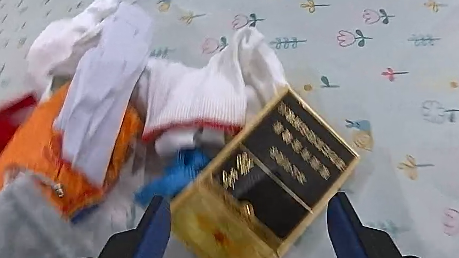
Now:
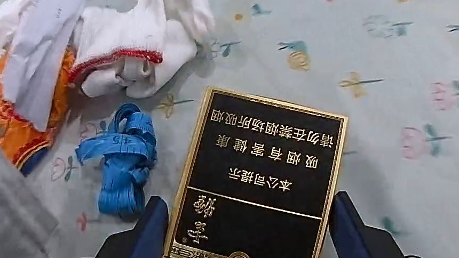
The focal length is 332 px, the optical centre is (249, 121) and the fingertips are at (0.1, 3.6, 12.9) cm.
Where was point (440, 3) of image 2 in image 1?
out of view
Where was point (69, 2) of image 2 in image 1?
[134, 54]
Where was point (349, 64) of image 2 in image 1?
[407, 147]
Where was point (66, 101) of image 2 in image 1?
[125, 156]
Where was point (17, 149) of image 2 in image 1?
[67, 199]
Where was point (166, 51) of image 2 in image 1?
[247, 122]
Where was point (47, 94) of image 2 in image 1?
[106, 149]
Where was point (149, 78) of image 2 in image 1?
[225, 143]
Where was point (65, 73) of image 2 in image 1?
[127, 127]
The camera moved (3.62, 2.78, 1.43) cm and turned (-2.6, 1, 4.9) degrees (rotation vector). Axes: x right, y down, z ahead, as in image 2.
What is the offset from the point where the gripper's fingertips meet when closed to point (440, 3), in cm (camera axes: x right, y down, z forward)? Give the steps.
Match in image 1: out of view, so can't triangulate
Estimated depth ≈ 16.0 cm
Right of the camera ≈ 11.1 cm
Down from the camera ≈ -6.8 cm
From the fingertips = (right, down, depth) - fingertips = (11.1, -6.8, 16.0) - (0.1, 3.6, 12.9) = (11.0, -10.4, 3.1) cm
Would the fingertips close on that exact spot? no
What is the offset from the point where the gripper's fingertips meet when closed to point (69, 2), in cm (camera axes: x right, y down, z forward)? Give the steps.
Match in image 1: (134, 54)
Lens distortion: too large to triangulate
Estimated depth ≈ 17.1 cm
Right of the camera ≈ -11.0 cm
Down from the camera ≈ -7.2 cm
From the fingertips = (right, down, depth) - fingertips = (-11.0, -7.2, 17.1) - (0.1, 3.6, 12.9) = (-11.1, -10.8, 4.2) cm
Would the fingertips close on that exact spot? no
